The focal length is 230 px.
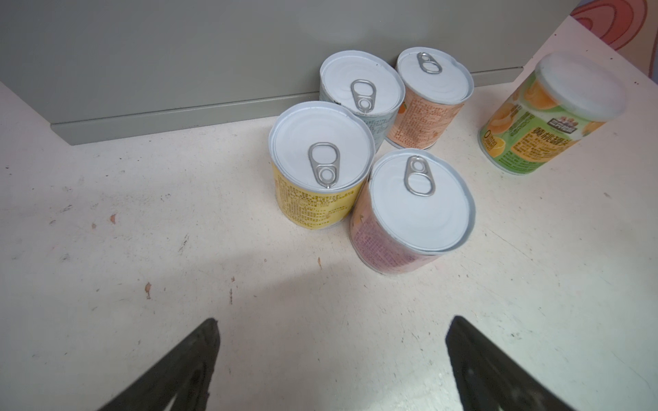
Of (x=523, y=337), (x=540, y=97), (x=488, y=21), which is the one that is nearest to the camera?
(x=523, y=337)

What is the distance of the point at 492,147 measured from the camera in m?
0.26

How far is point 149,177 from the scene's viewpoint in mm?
198

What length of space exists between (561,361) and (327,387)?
18.5 centimetres

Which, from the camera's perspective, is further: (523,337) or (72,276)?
(523,337)

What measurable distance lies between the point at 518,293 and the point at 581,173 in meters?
0.19

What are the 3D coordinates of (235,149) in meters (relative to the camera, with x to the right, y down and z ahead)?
(-0.092, -0.047, 0.222)

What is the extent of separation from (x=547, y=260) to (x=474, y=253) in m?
0.07

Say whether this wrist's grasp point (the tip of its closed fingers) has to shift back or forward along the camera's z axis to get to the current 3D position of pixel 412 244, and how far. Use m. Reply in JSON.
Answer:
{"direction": "forward", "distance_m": 0.046}

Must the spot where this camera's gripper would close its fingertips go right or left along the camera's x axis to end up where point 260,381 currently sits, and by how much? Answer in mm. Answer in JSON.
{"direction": "left", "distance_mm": 45}

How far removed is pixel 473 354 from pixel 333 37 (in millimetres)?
225

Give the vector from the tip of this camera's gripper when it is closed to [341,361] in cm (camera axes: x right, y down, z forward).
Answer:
(0.8, 5.3, 6.6)

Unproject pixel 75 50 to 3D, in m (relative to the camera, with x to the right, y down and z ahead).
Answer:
(-0.168, -0.093, 0.151)

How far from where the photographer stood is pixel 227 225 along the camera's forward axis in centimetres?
19.0

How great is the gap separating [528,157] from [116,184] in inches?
15.22

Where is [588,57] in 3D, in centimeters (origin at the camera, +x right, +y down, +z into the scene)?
(46.1, -24.2, 41.2)

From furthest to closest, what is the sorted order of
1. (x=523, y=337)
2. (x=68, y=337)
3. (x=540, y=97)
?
(x=540, y=97) > (x=523, y=337) > (x=68, y=337)

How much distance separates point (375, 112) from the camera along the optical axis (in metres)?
0.18

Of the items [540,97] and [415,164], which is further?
[540,97]

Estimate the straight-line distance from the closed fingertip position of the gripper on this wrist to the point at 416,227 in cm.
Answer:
8.3

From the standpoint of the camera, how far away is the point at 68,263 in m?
0.16

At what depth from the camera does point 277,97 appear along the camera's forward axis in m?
0.23

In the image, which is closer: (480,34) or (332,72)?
(332,72)

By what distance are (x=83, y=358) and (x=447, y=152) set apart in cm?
33.8

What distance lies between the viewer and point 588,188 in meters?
0.27

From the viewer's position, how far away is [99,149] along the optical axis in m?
0.20

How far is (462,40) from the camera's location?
0.821 feet
